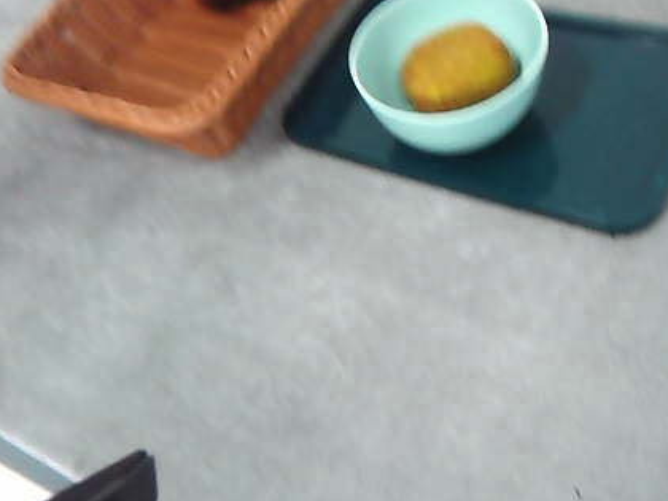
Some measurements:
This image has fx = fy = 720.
> Tell me: left or right, which way does the orange-brown speckled yellowish fruit have to move in this photo to be in line with the gripper?
A: left B: right
A
> Does steering the gripper right carry it away from the dark teal plate located at 598,151?
A: Yes B: No
B
> Can you tell me if the dark teal plate located at 598,151 is right or left of the bowl located at 428,7 in this shot?
A: right B: left
A
> If the robot picked up the dark teal plate located at 598,151, which way would it have to carry it in the image to reach the bowl located at 428,7, down or up?
A: up B: down
A
> In the photo, compared with the dark teal plate located at 598,151, is the orange-brown speckled yellowish fruit down or up?
A: down B: up
B
